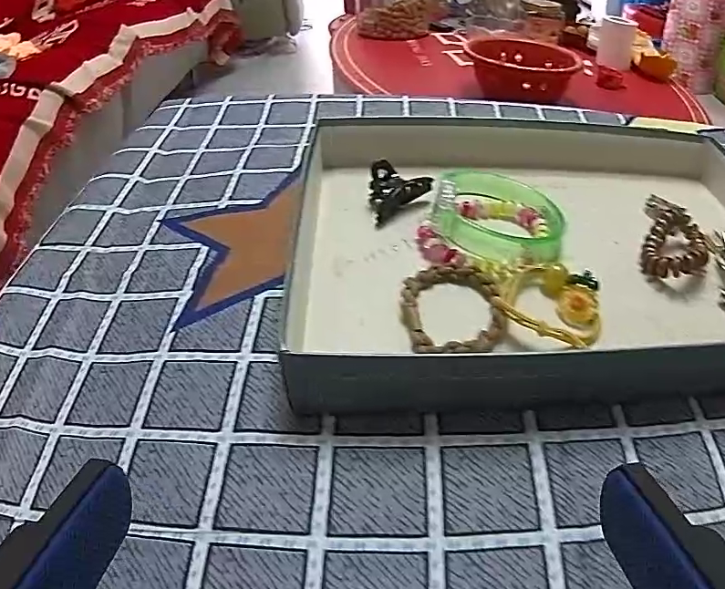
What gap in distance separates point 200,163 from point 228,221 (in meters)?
0.093

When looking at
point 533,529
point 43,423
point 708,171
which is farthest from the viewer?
point 708,171

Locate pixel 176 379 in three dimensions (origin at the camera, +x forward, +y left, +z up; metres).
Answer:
(0.230, 0.080, -0.036)

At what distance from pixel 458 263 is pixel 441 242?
0.049 feet

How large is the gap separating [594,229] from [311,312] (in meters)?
0.170

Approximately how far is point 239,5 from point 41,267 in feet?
7.396

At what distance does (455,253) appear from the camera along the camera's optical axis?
0.275 metres

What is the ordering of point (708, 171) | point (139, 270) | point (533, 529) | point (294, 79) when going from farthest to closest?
point (294, 79) > point (708, 171) > point (139, 270) > point (533, 529)

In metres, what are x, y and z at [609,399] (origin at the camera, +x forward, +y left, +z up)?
(0.211, -0.100, -0.043)

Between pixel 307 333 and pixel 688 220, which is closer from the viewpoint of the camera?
pixel 307 333

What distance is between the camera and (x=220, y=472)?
7.67 inches

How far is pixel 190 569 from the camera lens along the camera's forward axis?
16.5 centimetres

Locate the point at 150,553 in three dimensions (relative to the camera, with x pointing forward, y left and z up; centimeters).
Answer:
(16.8, 7.2, -8.8)

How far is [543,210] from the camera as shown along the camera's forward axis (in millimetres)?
299

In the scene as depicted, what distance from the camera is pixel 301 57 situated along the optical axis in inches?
94.66

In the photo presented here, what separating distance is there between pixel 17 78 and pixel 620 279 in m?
1.172

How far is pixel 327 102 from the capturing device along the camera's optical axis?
46.6cm

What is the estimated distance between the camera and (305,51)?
2.483 metres

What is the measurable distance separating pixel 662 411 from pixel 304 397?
0.486 ft

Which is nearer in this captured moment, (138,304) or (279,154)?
(138,304)

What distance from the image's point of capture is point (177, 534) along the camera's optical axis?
17.5 cm

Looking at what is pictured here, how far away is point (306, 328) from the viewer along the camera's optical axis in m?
0.252

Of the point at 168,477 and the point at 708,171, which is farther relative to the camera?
the point at 708,171
